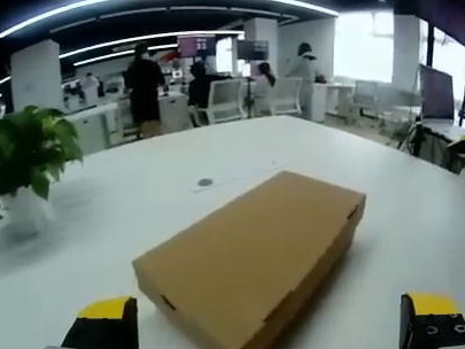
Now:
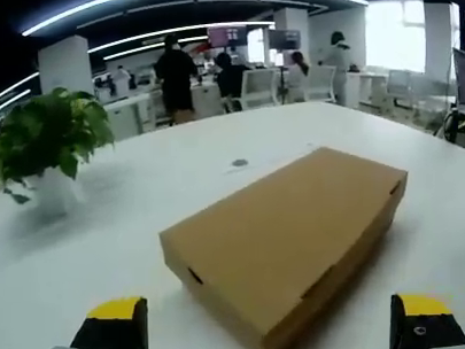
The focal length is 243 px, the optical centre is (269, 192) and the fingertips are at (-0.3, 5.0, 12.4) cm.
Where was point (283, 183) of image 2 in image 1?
[247, 208]
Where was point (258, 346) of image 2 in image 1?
out of view
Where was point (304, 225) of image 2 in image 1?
[266, 253]
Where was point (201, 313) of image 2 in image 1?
[175, 335]
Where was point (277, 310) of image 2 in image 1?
[243, 332]
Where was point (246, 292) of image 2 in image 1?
[215, 317]
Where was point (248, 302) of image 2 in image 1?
[218, 326]
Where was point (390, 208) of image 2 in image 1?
[348, 231]
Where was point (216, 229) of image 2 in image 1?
[185, 257]
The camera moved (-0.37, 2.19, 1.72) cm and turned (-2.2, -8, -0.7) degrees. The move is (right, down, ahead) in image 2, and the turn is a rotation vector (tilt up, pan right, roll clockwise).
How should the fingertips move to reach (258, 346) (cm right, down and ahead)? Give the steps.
In image 1: out of view, so can't triangulate
Depth: about 15.7 cm
Right of the camera: about -0.8 cm
Down from the camera: about 11.6 cm
From the fingertips = (right, down, depth) - fingertips = (-0.8, 11.6, 15.7) - (-0.3, 5.0, 12.4) = (-0.5, 6.6, 3.3) cm
Would the fingertips close on that exact spot? no
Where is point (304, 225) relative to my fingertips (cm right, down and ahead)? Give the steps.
In image 1: (266, 253)
Lens distortion: small
With the camera's turn undone = (266, 253) rotated by (2.2, 8, 0.7) degrees = (299, 244)
Shift in y = 244 - 225 = 19 px
Pixels from centre = 244 - 192 = 52 px
Depth = (focal length * move down - pixels from centre * move ahead) / shift = (243 * 2.19 - 52 * 1.72) / 19 = (532.17 - 89.44) / 19 = 442.73 / 19 = 23.3 cm
Right of the camera = (x - centre x) * depth / focal length = (304 - 269) * 23.3 / 243 = 3.4 cm
Down from the camera = (y - centre y) * depth / focal length = (225 - 192) * 23.3 / 243 = 3.2 cm
From the fingertips = (right, down, depth) - fingertips = (3.4, 3.2, 23.3) - (-0.3, 5.0, 12.4) = (3.7, -1.8, 10.9) cm
Would the fingertips close on that exact spot? no
